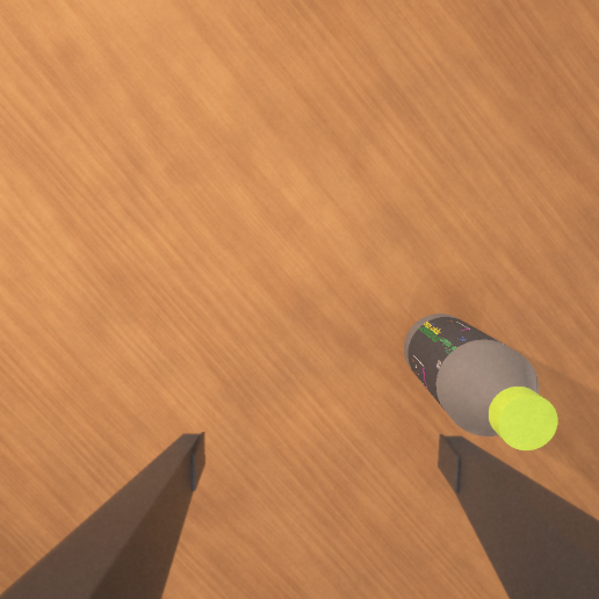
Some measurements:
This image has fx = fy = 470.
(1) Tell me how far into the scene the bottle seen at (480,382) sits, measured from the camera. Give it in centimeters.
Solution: 26.8
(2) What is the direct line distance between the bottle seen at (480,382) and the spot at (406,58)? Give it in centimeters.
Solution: 24.8
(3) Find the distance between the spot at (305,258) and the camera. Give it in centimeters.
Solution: 38.0
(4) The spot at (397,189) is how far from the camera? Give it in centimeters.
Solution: 37.3
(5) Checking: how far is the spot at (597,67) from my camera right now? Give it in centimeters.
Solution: 36.0
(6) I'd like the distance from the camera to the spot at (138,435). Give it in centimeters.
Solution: 40.2
